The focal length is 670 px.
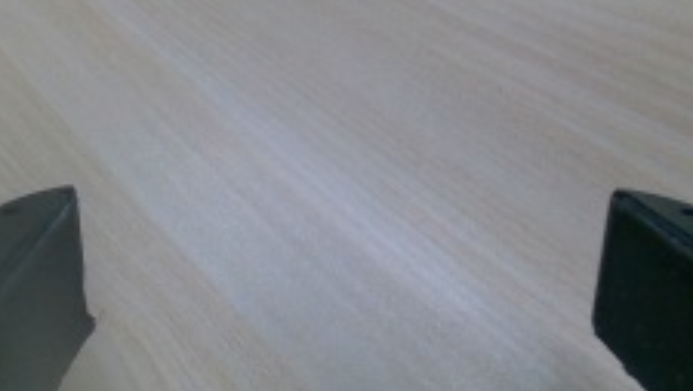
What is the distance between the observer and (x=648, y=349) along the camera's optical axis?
0.298 feet

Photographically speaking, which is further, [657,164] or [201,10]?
[201,10]

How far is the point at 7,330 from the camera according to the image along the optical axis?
0.234 feet

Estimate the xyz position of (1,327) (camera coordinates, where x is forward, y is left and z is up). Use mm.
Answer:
(70, 38, -15)

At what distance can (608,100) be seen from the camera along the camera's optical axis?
0.520 ft

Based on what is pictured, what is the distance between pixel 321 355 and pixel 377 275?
0.02 m

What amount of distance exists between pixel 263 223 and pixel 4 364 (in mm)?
87

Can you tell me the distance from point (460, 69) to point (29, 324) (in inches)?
4.83

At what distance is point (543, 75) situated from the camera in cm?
16.5

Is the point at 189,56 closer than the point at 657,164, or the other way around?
the point at 657,164

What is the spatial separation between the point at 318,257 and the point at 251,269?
0.02m

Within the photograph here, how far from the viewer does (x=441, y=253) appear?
145mm

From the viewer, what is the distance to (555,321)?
134mm

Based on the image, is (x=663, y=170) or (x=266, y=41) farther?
(x=266, y=41)

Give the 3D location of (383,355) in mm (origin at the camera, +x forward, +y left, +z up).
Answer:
(135, -7, -32)

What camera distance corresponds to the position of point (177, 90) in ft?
0.60

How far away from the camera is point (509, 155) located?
0.508ft

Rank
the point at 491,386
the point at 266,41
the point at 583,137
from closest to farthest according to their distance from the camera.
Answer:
the point at 491,386, the point at 583,137, the point at 266,41

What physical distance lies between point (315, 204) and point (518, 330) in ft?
0.17

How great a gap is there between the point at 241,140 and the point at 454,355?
0.245ft

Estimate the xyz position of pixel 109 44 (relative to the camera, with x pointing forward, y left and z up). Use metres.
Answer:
(0.197, 0.072, 0.046)

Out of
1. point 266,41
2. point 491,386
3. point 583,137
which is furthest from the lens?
point 266,41

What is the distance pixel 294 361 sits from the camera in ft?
0.45
